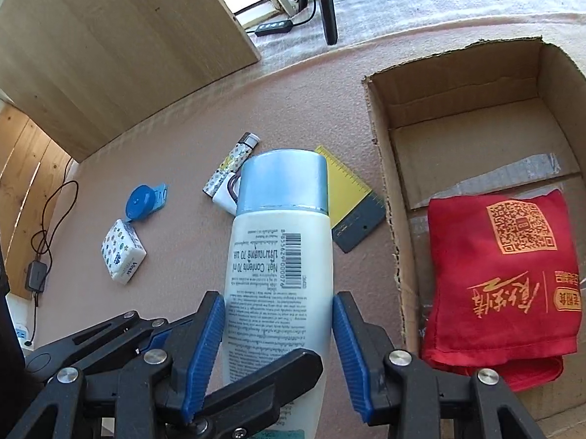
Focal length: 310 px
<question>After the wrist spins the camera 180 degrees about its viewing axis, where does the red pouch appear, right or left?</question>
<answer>left</answer>
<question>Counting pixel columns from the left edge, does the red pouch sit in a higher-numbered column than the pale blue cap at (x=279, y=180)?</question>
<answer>yes</answer>
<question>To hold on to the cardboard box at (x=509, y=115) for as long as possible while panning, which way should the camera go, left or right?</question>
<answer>right</answer>
